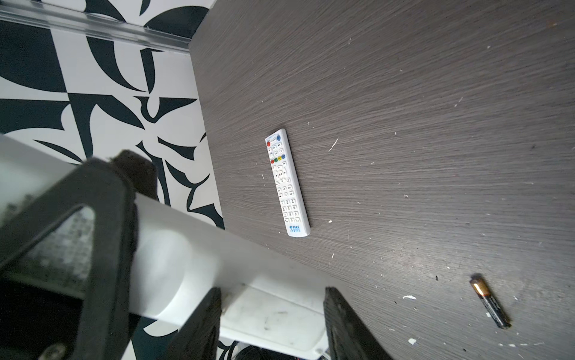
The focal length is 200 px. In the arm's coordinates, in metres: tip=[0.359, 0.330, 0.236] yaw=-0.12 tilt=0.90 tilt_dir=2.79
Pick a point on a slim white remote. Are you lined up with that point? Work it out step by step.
Slim white remote: pixel (296, 221)
Going straight down, the gripper lands at: (286, 288)
Offset right in the image ≈ -0.165 m (measured parallel to the ground, though from here the point appears right of the landing spot)
Offset up in the image ≈ -0.089 m (measured parallel to the ground, though from here the point appears above the landing spot)
Image right, in the arm's axes = (cos(yaw), sin(yaw)) = (cos(-0.12), sin(-0.12)) = (0.993, -0.120)
Image up, in the arm's axes = (-sin(yaw), cos(yaw)) = (0.120, 0.993)
Move = offset right * image right + offset up * image up = -0.165 * (0.993, -0.120) + (-0.089) * (0.120, 0.993) = (-0.175, -0.069) m
New position = tip + move = (0.359, 0.330) + (-0.175, -0.069) = (0.184, 0.261) m
Distance to move = sqrt((-0.175)^2 + (-0.069)^2) = 0.188 m
Lined up (within 0.02 m)? 0.188 >= 0.02, so no
